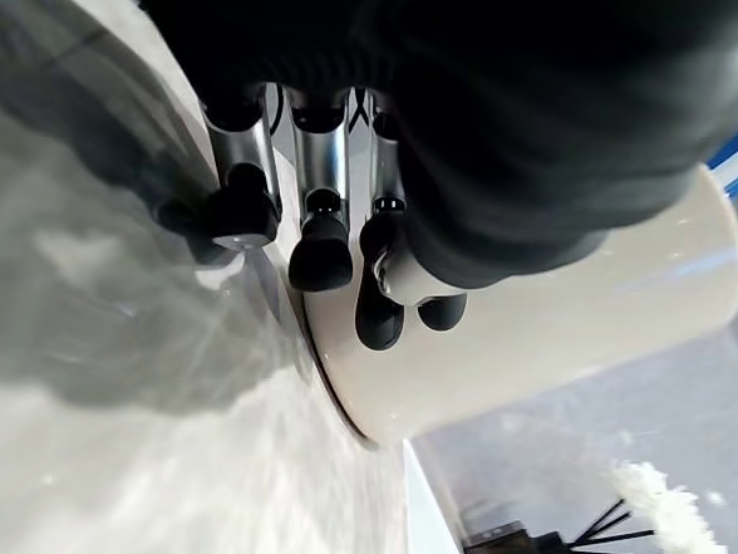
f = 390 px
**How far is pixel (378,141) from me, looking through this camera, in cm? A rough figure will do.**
13 cm.

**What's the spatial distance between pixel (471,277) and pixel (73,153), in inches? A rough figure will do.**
3 in.

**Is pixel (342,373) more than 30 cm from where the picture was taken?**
No.

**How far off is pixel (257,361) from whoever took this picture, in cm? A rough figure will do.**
11 cm.

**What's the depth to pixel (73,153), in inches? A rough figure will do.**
3 in.

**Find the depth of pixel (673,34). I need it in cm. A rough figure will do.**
4 cm.

